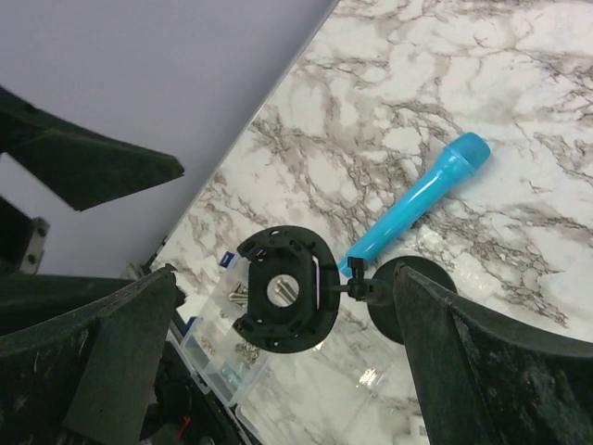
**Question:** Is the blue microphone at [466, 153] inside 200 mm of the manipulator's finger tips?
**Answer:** No

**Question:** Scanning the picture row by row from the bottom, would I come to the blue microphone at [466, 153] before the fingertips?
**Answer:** No

